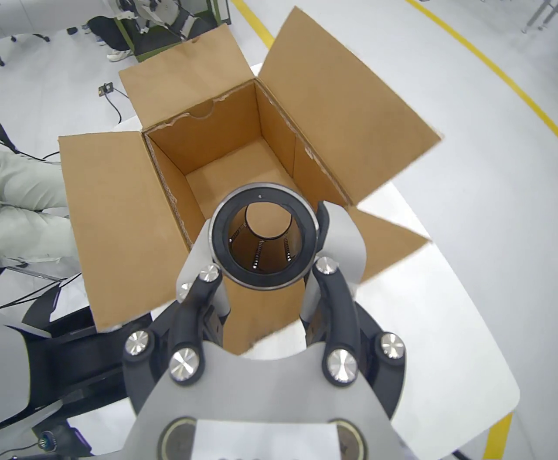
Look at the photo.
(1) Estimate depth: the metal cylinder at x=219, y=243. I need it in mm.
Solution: 99 mm, roughly.
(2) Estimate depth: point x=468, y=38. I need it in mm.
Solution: 1488 mm, roughly.
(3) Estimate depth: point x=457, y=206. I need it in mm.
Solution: 1072 mm, roughly.
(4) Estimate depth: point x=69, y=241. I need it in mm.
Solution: 645 mm, roughly.
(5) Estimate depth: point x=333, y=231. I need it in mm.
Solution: 96 mm, roughly.
